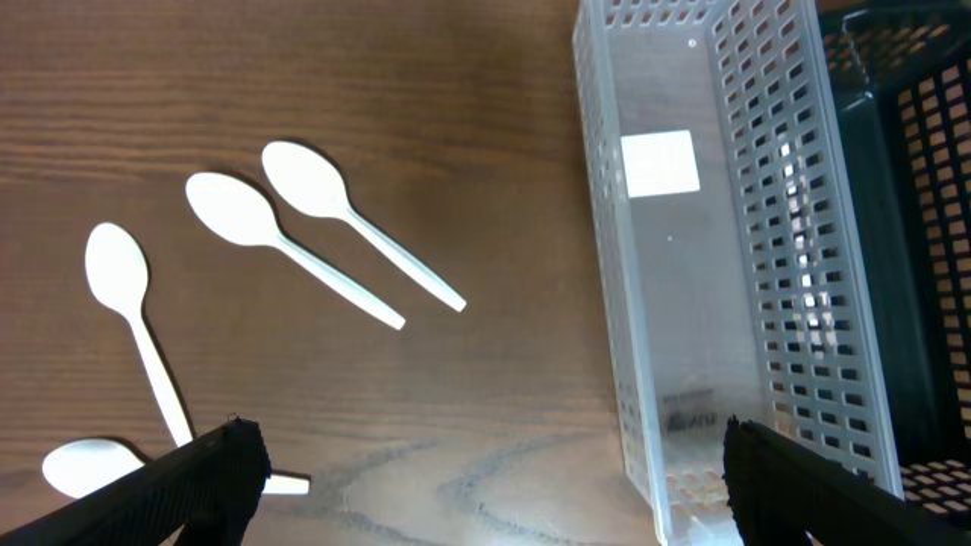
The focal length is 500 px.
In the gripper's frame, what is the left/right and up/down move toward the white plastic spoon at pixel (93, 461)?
25.3 centimetres to the left; 17.3 centimetres down

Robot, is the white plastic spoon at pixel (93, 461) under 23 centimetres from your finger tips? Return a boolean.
False

